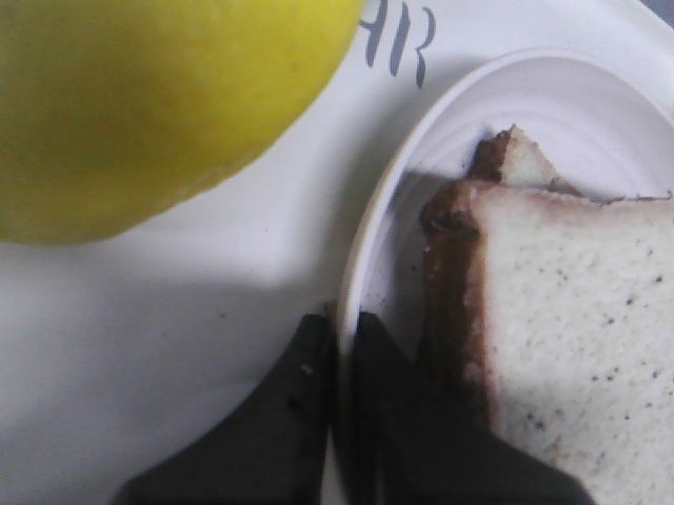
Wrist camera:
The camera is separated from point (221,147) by seven centimetres.
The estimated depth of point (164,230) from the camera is twelve centimetres.
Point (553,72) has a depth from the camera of sixteen centimetres.
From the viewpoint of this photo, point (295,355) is ten centimetres away.
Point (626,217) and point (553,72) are five centimetres apart.
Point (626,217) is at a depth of thirteen centimetres.
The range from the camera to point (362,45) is sixteen centimetres.
